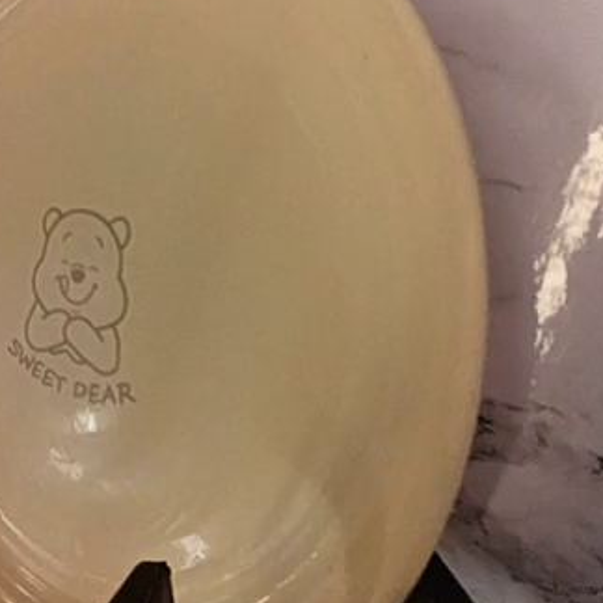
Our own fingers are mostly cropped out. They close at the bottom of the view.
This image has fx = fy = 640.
What's the gripper-frame vertical offset between the gripper's line and the pale yellow plate near column 155, row 278? (Unit: millimeters) Reply in plain English.
Answer: Viewed through the wrist-mounted camera, the pale yellow plate near column 155, row 278 is displaced vertically from the gripper's boresight by 25mm up.
From the wrist camera, does the pale yellow plate near column 155, row 278 show up left or right of the gripper? Reply in plain English.
Answer: For alignment with the pale yellow plate near column 155, row 278, the direction of travel is left.
how far do the fingers have to go forward to get to the pale yellow plate near column 155, row 278
(Unit: millimeters) Reply in plain English.
Answer: The along-axis distance from the fingertips to the pale yellow plate near column 155, row 278 works out to 57mm.
